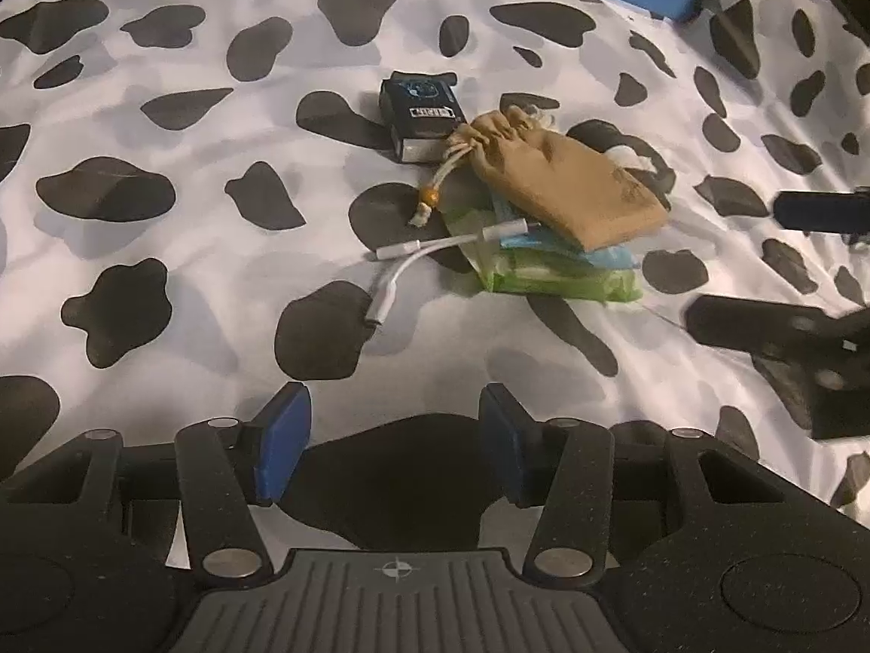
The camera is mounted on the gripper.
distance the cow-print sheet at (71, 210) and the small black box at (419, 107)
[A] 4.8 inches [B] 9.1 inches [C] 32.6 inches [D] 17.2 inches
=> [B] 9.1 inches
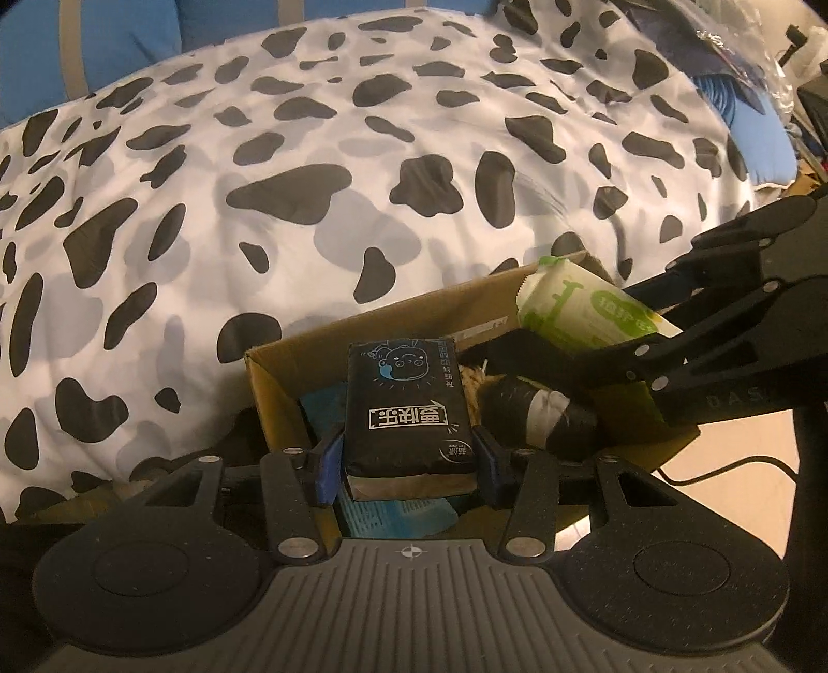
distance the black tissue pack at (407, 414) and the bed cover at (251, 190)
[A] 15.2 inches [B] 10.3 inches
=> [B] 10.3 inches
